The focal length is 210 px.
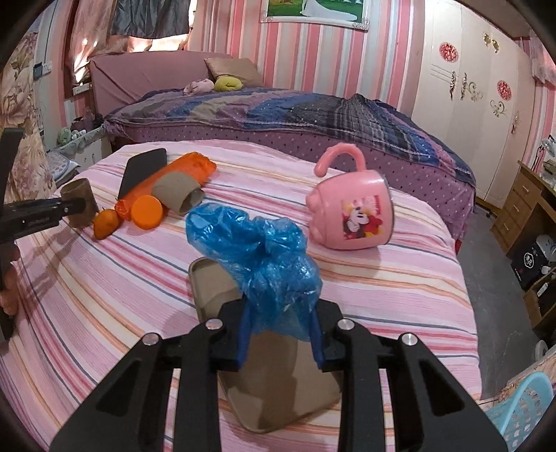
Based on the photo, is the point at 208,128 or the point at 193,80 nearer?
the point at 208,128

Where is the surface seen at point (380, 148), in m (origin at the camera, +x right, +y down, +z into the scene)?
(0.351, -0.273, 0.645)

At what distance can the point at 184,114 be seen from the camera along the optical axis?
84.6 centimetres

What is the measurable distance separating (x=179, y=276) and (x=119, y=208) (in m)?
0.14

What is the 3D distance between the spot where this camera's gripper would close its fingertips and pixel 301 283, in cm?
3.7

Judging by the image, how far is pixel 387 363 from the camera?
61 mm

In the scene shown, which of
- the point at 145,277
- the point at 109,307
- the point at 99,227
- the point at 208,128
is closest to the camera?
the point at 109,307

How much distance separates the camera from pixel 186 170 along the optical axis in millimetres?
261

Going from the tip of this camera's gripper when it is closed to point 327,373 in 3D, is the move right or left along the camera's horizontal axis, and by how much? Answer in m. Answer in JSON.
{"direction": "right", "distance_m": 0.032}

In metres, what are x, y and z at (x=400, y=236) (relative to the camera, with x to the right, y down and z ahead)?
(0.145, 0.010, 0.226)

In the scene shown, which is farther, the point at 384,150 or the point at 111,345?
the point at 384,150

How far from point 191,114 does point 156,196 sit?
2.702ft

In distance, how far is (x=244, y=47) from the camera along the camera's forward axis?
207.7 centimetres

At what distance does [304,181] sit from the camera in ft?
0.96

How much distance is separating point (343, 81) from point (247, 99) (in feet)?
5.86

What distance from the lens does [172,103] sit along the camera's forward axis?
39.17 inches

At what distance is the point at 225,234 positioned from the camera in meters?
0.10

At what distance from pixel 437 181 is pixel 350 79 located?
2.13m

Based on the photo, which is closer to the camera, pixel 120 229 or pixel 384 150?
pixel 120 229

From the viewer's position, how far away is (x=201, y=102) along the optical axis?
930 millimetres

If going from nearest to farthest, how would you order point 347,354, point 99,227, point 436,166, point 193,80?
point 347,354 < point 99,227 < point 436,166 < point 193,80

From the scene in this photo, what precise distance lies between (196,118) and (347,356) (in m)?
1.00

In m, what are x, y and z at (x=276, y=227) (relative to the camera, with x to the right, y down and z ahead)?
(-0.001, 0.000, 0.106)

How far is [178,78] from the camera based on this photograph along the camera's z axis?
59.64 inches

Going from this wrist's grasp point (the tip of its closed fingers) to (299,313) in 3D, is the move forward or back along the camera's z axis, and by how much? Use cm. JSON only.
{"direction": "back", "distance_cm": 3.3}

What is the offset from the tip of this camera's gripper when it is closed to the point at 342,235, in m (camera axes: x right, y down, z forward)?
(0.055, -0.030, 0.054)

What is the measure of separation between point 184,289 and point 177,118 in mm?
975
